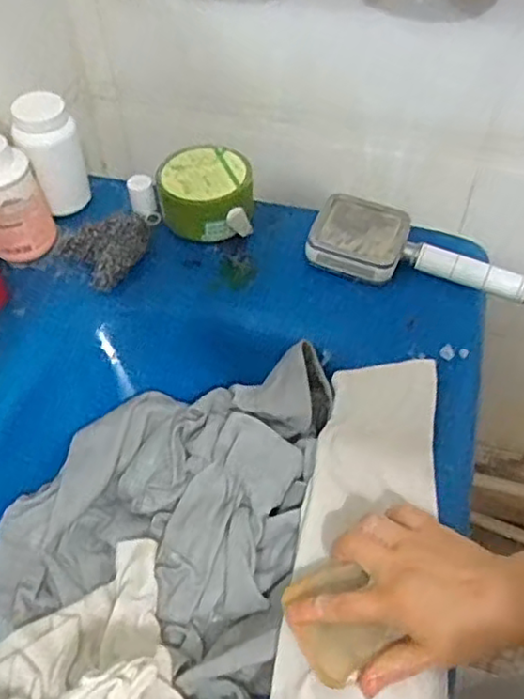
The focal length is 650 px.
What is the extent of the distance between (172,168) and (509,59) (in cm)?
35.4

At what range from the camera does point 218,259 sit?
0.690m

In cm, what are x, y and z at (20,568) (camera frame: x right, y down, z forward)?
(-20.7, 18.8, 55.3)

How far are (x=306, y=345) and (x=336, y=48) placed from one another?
0.324 meters

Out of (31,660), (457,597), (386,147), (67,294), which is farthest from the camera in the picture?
(386,147)

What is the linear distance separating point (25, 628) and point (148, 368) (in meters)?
0.260

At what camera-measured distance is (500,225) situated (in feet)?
2.651

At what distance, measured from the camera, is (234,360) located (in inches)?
26.13

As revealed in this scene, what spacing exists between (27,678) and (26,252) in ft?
1.311

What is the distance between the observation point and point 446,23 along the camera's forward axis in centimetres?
63.3

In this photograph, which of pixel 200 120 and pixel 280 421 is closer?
pixel 280 421

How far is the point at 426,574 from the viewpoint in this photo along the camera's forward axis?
417 mm

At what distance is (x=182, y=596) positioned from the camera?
0.519 meters

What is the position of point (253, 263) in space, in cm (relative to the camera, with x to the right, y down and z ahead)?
(-1.0, -9.1, 69.3)

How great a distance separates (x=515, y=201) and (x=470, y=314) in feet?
0.738

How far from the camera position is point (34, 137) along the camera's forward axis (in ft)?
2.162

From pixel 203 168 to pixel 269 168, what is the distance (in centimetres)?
15.1

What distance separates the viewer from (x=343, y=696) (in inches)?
16.83

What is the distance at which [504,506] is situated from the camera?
1.232 meters

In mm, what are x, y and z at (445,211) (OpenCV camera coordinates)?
(228, -170, 811)

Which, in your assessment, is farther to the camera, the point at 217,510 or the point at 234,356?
the point at 234,356

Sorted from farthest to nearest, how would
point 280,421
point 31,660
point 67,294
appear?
point 67,294, point 280,421, point 31,660

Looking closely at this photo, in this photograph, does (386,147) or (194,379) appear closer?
(194,379)
